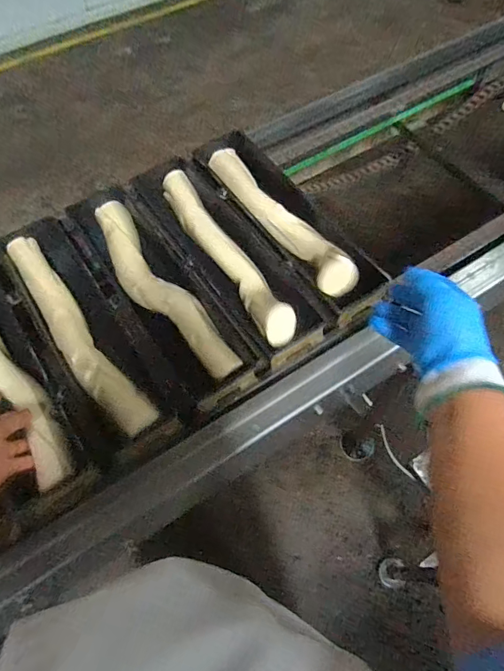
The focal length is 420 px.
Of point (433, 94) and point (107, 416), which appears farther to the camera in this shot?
point (433, 94)

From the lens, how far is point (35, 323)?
579 mm

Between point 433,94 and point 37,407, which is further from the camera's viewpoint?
point 433,94

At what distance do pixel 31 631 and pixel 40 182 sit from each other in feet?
8.79

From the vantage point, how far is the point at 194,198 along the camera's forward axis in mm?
679

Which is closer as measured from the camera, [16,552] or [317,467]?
[16,552]

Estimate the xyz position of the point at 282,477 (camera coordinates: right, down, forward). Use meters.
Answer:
(0.100, 0.467, 1.350)

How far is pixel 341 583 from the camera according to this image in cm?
117.6

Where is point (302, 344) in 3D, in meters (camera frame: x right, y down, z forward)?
(0.068, 0.013, 0.571)

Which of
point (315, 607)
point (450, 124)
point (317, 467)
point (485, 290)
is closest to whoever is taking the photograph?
point (485, 290)

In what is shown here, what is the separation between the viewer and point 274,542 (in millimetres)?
1270

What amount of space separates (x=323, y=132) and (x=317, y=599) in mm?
1198

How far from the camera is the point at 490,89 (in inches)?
40.32

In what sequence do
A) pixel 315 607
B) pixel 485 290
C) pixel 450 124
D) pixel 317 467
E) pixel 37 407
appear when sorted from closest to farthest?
pixel 37 407, pixel 485 290, pixel 450 124, pixel 315 607, pixel 317 467

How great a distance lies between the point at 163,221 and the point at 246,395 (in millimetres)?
343

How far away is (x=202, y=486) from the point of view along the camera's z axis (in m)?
0.62

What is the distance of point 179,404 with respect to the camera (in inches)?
20.47

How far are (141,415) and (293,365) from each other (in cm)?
20.4

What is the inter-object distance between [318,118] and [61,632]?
88.2 cm

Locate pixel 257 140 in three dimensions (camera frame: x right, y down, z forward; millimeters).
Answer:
(10, -346, 793)

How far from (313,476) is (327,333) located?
894mm

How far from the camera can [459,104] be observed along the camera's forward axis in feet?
3.33

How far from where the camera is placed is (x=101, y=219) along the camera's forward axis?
67.9 cm
